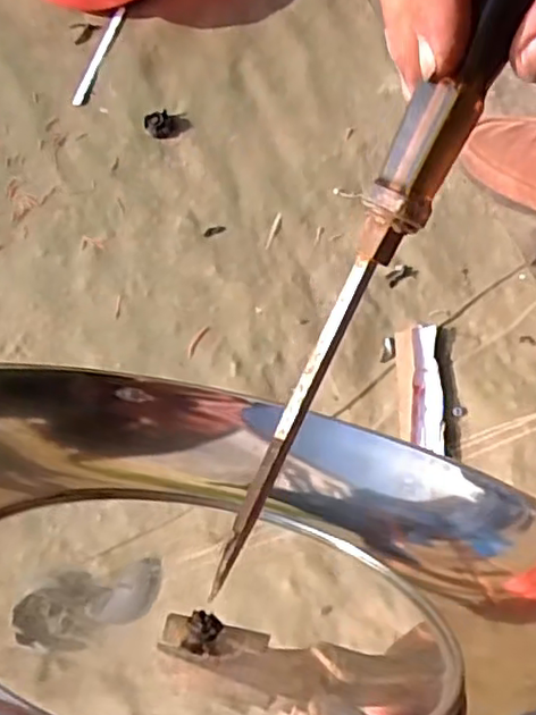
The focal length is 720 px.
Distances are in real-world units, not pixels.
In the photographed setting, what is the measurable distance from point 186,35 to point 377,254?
2.271ft

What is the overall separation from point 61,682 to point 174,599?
103mm

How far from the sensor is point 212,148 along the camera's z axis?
0.755 m

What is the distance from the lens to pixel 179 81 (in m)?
0.788

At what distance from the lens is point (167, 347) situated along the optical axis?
2.357ft

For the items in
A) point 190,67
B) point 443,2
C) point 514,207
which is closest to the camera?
point 443,2

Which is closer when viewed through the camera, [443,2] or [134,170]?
[443,2]

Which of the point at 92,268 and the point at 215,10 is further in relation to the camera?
the point at 215,10

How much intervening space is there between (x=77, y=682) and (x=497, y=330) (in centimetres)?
46.3

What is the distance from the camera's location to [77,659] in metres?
0.614

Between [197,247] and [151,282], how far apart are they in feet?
0.189

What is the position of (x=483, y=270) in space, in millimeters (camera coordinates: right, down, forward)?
(211, -85, 687)

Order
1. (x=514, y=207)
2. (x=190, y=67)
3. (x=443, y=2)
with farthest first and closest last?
1. (x=190, y=67)
2. (x=514, y=207)
3. (x=443, y=2)

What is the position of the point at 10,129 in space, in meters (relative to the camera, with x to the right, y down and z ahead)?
(-0.283, -0.251, 0.786)

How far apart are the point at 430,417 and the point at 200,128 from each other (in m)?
0.389

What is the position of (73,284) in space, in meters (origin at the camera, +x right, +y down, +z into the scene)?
(-0.198, -0.076, 0.743)

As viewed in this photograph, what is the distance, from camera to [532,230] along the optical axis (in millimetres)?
712

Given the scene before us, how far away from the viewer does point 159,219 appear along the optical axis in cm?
74.6

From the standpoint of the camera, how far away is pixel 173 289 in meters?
0.731

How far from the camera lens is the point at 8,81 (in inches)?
31.36

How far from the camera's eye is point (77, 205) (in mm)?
763

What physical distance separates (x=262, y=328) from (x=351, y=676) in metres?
0.487
